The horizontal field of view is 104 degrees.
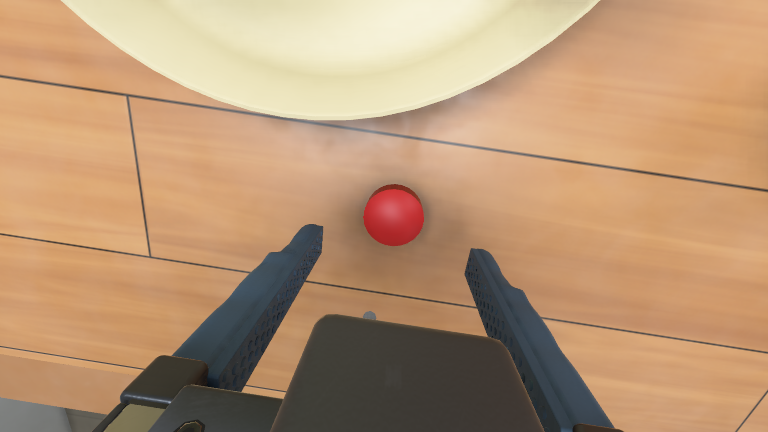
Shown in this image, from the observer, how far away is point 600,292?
22.2 centimetres

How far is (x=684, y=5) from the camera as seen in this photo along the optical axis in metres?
0.162

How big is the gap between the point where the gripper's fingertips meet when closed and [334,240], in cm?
6.9

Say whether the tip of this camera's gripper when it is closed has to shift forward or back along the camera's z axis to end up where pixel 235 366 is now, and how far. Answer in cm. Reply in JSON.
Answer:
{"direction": "back", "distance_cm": 8.9}

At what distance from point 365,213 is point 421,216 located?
0.037 m

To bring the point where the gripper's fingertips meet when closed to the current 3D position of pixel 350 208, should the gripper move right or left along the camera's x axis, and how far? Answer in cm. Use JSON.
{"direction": "left", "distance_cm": 3.0}

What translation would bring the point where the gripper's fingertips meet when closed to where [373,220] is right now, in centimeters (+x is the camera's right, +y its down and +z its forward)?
(-1.3, -1.6, 2.6)

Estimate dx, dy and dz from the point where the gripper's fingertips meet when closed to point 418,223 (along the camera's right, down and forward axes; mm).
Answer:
(16, -14, 27)

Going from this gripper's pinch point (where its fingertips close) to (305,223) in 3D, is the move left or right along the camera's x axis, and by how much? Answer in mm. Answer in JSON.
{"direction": "left", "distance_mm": 63}

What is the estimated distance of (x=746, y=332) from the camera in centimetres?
22.6

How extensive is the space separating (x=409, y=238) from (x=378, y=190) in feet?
0.125

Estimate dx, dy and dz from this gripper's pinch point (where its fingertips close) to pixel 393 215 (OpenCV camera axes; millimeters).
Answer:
(0, -19, 23)

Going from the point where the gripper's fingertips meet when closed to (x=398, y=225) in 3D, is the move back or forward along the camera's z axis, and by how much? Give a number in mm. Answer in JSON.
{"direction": "forward", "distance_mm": 25}

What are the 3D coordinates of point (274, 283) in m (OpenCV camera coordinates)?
(-0.040, 0.024, 0.109)

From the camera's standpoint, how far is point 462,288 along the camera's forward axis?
22.8cm

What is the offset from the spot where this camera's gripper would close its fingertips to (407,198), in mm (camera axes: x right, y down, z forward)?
(9, -30, 23)

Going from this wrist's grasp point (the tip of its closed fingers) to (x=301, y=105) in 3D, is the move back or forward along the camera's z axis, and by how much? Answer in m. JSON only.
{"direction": "back", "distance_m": 0.028}

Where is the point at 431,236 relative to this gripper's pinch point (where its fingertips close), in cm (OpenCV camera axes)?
(2.8, -0.4, 4.8)

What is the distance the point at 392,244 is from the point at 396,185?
4.0 cm

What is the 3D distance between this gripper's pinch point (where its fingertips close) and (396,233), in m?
0.029
